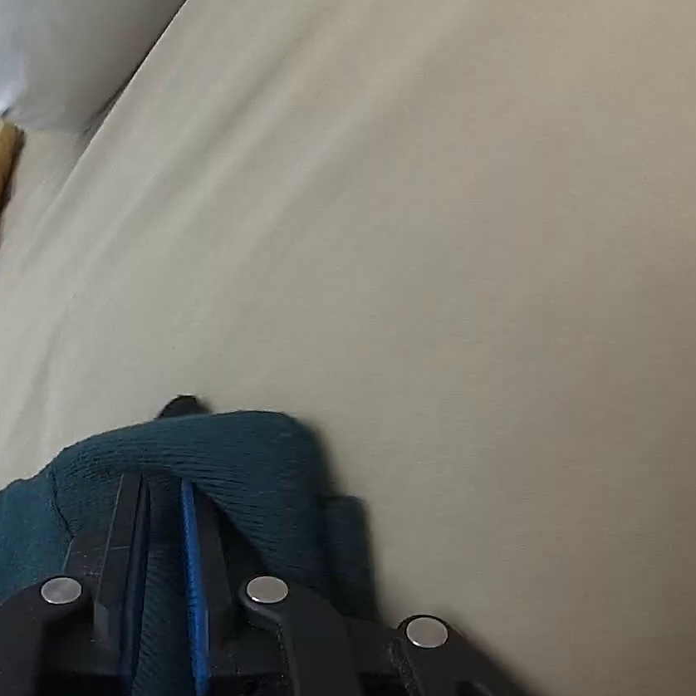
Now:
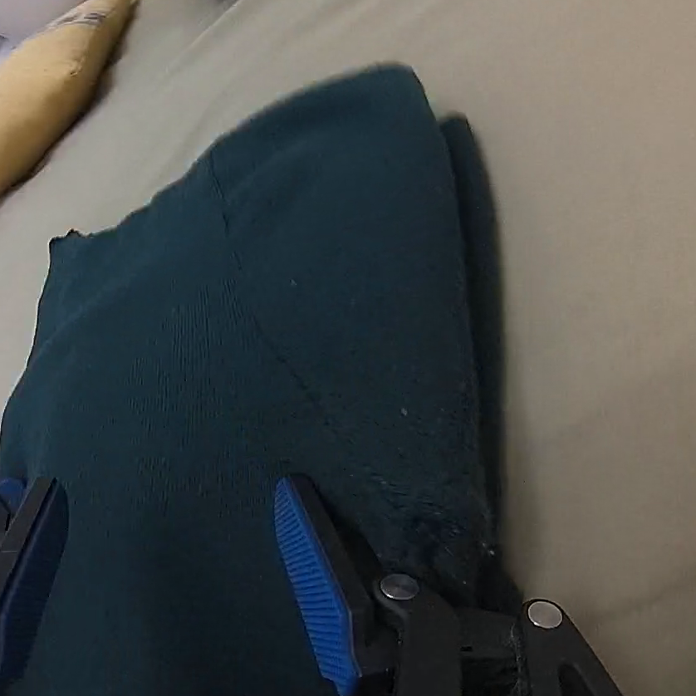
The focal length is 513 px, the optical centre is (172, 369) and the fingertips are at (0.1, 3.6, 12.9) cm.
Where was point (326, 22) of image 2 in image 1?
[160, 207]
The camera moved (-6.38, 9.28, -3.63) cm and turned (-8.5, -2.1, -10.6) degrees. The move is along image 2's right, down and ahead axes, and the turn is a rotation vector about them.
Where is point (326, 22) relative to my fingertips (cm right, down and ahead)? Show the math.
Same point in image 1: (160, 207)
Lens distortion: too large to triangulate
Depth by eye ≈ 21.1 cm
Right of the camera ≈ 8.0 cm
Down from the camera ≈ -18.0 cm
From the fingertips = (right, down, depth) − fingertips = (8.0, -18.0, 21.1) − (0.1, 3.6, 12.9) = (7.9, -21.6, 8.2) cm
Between the fingers? no
